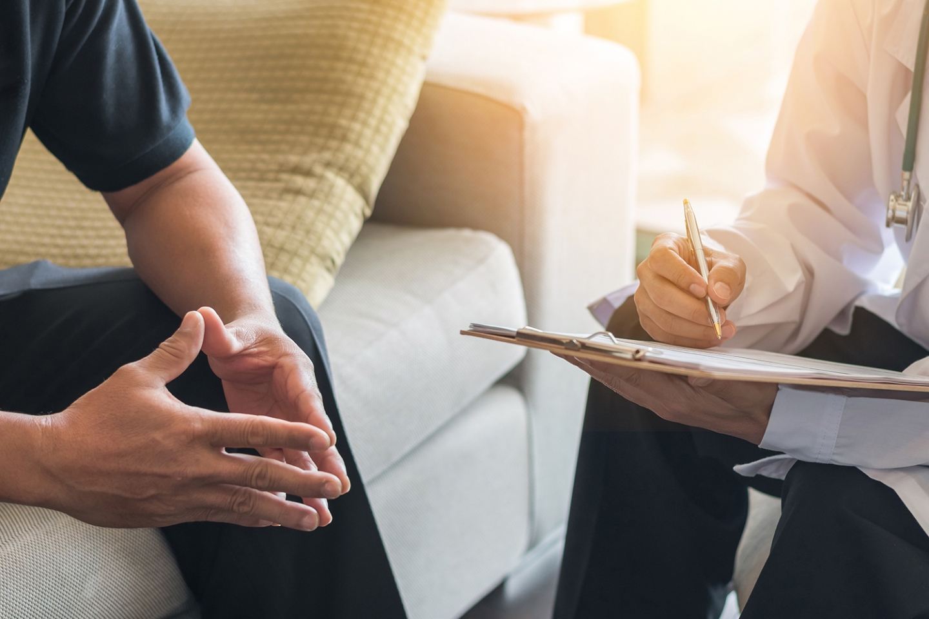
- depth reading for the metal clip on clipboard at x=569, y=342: 1.01 m
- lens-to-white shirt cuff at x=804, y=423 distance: 1.12 m
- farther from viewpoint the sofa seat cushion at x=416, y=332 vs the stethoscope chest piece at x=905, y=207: the sofa seat cushion
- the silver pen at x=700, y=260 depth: 1.18 m
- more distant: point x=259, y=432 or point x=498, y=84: point x=498, y=84
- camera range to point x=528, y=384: 1.71 m
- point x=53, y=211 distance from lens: 1.54 m
